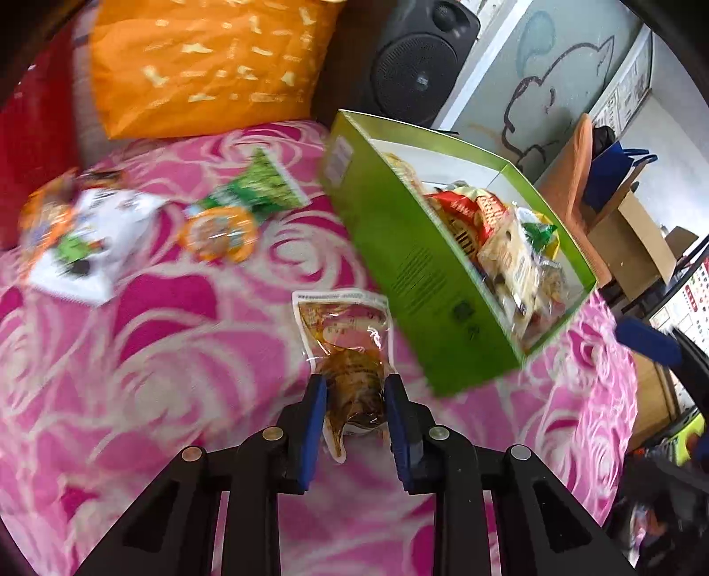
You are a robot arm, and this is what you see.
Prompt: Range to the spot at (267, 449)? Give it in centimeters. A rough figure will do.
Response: It's 7 centimeters away.

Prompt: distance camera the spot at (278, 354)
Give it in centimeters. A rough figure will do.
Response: The spot at (278, 354) sits about 14 centimeters away.

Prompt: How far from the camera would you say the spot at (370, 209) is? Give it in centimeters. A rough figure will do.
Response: 17 centimeters from the camera.

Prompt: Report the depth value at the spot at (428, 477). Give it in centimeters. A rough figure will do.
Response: It's 6 centimeters away.

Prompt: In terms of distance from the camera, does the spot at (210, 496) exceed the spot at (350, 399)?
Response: no

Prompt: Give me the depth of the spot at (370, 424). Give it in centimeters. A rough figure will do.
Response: That's 12 centimeters.

